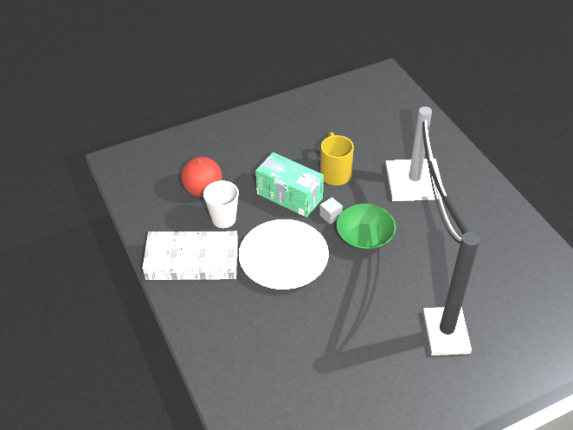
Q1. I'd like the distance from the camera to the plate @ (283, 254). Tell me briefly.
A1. The camera depth at the plate @ (283, 254) is 145 cm.

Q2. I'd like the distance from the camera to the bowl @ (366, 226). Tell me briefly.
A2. The camera depth at the bowl @ (366, 226) is 149 cm.

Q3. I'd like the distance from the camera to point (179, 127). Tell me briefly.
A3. The camera depth at point (179, 127) is 170 cm.

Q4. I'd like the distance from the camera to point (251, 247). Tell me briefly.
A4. The camera depth at point (251, 247) is 145 cm.

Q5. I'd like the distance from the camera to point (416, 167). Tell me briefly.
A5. The camera depth at point (416, 167) is 153 cm.

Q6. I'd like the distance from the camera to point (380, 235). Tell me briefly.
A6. The camera depth at point (380, 235) is 148 cm.

